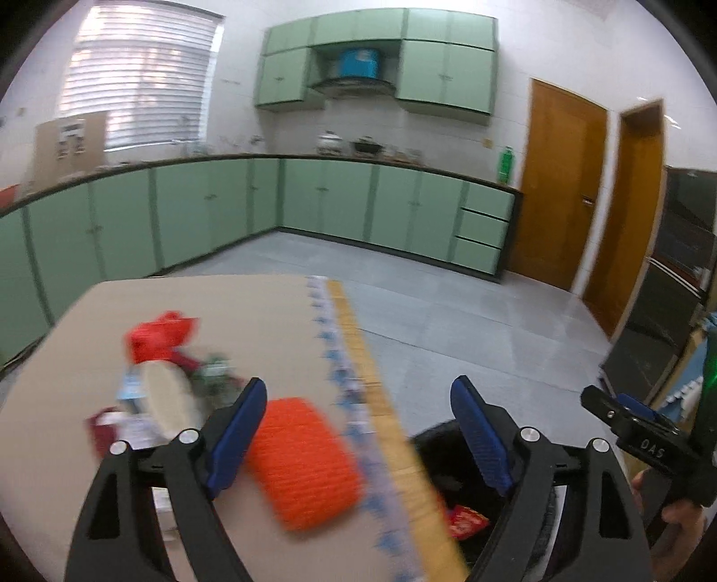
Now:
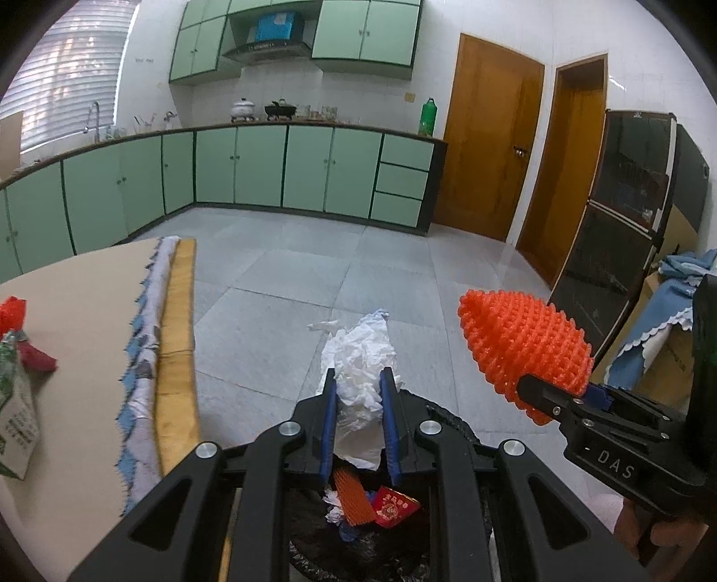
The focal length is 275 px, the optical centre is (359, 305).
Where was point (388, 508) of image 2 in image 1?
[461, 524]
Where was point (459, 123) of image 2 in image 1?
[531, 170]
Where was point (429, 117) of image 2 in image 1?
[506, 165]
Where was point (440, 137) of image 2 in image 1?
[517, 186]
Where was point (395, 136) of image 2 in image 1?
[477, 184]
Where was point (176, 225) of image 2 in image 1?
[261, 247]
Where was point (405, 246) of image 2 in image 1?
[481, 292]
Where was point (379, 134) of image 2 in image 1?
[462, 181]
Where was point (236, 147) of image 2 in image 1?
[324, 180]
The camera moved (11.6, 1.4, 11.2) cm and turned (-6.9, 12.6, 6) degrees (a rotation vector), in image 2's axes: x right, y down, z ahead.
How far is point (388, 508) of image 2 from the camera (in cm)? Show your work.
Match in image 1: (461, 524)
Lens distortion: too large to triangulate
Depth: about 43.0 cm
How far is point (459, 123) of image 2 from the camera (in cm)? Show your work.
Match in image 1: (531, 170)
Lens distortion: too large to triangulate
Depth: about 193.5 cm
